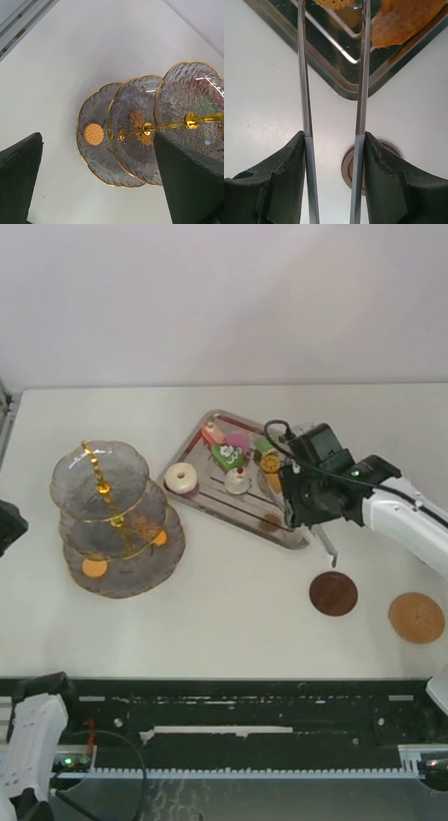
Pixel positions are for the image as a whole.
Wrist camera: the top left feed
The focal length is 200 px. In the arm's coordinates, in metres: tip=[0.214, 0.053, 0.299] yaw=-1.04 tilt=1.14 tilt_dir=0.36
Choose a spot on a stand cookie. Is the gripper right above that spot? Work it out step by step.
Stand cookie: at (93, 133)
Spot straight below the gripper: (49, 150)
Gap right in the image ≈ 0.090 m
Gap up in the image ≈ 0.037 m
Image right, in the arm's axes = (cos(yaw), sin(yaw)) = (cos(-1.04), sin(-1.04)) = (0.506, -0.862)
Image up, in the arm's axes = (-sin(yaw), cos(yaw)) = (0.862, 0.506)
Move = gap right * image right + gap up * image up = 0.090 * (0.506, -0.862) + 0.037 * (0.862, 0.506) = (0.077, -0.059) m
Goal = tip + move = (0.214, 0.053) + (0.077, -0.059) = (0.291, -0.006) m
Distance to move = sqrt(0.077^2 + (-0.059)^2) = 0.097 m
Lined up (within 0.02 m)? 0.097 >= 0.02, so no
